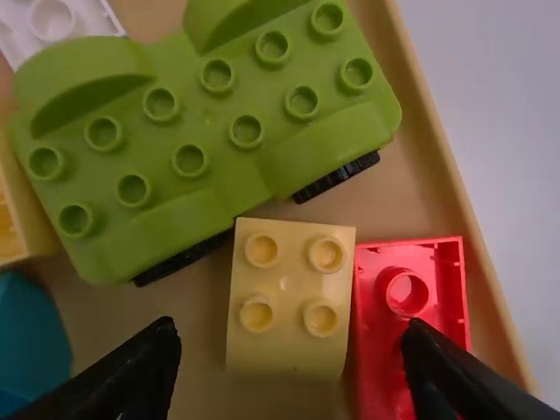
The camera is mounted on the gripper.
Prompt: If I tell you to grab whichever is farther left in the image, which do you take, the red block at (407, 279) or the pale yellow block at (289, 318)?
Response: the pale yellow block

Prompt: If a text caption were centered exactly between the pale yellow block at (289, 318) and the red block at (407, 279), on which side of the caption would the pale yellow block at (289, 318) be: right or left?
Response: left

